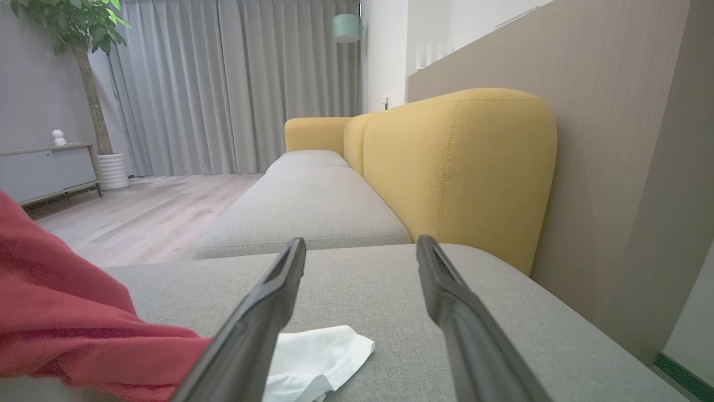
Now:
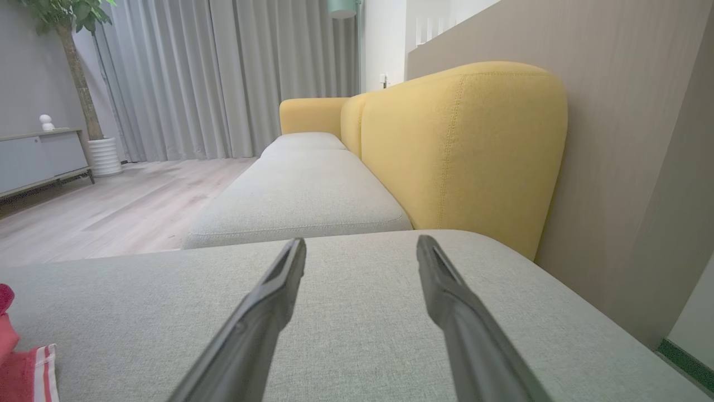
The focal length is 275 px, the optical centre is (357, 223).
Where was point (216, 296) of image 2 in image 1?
[229, 300]
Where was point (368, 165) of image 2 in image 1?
[370, 182]
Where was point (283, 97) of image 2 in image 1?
[288, 116]
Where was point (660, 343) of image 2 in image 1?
[656, 357]
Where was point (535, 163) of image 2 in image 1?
[527, 181]
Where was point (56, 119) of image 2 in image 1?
[68, 134]
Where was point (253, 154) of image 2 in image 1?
[257, 170]
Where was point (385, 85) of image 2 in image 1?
[386, 106]
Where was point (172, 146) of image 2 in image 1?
[179, 161]
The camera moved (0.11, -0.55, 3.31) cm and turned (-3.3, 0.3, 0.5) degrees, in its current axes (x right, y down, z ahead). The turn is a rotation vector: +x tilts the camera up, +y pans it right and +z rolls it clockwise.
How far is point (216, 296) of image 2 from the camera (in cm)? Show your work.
In image 1: (229, 300)
Lens distortion: small
Corrected for the turn = (229, 300) rotated by (3.3, -0.3, -0.5) degrees = (230, 284)
Disparity in x = 230 - 216 = 14 px
Pixels from centre = 230 - 357 = -127 px
Depth = (focal length * move right - pixels from centre * move ahead) / disparity = (275 * 0.11 - (-127) * 3.31) / 14 = (30.25 - (-420.37)) / 14 = 450.62 / 14 = 32.2 cm
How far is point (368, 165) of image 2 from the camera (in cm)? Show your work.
In image 1: (370, 182)
Lens distortion: small
Corrected for the turn = (370, 182) rotated by (3.3, -0.3, -0.5) degrees = (368, 166)
Disparity in y = 166 - 165 = 1 px, too small to triangulate
Depth: about 136.9 cm
